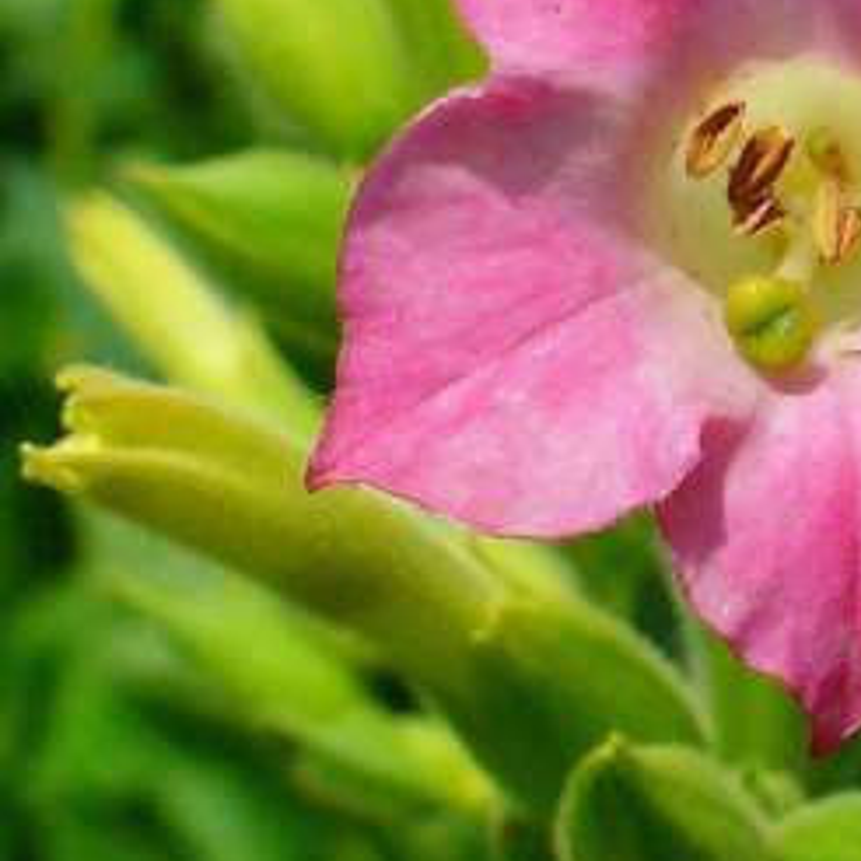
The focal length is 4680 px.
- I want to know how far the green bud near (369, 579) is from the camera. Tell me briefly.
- 0.146 m from the camera.
